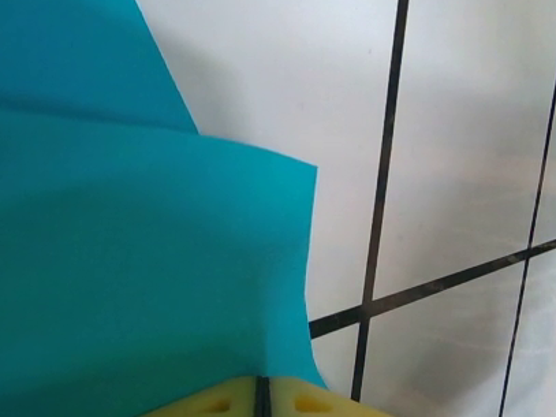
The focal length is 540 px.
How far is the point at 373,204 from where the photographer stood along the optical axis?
0.115 metres

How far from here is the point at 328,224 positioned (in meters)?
0.104

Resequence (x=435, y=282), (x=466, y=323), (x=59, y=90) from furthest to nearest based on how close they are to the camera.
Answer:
1. (x=466, y=323)
2. (x=435, y=282)
3. (x=59, y=90)

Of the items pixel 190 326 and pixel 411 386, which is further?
pixel 411 386

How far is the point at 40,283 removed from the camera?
2.39 inches

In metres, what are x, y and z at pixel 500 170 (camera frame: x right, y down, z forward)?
(0.065, -0.011, 0.161)

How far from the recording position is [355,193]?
10.9 cm

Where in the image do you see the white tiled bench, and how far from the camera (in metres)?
(476, 77), 0.138 metres

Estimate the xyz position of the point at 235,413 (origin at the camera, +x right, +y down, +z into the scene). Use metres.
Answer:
(-0.006, 0.029, 0.076)

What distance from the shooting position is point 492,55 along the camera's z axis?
14.3cm

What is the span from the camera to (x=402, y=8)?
10.9 cm

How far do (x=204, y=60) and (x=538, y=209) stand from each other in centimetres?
15.6

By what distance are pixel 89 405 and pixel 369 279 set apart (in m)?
0.068

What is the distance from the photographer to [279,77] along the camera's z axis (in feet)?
0.287

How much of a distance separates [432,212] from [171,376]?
0.267ft

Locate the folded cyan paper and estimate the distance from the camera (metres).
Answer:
(25, 283), 0.059 metres

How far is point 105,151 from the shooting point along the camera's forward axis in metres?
0.064

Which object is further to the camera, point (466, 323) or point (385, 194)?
point (466, 323)

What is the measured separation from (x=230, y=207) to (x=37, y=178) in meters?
0.030
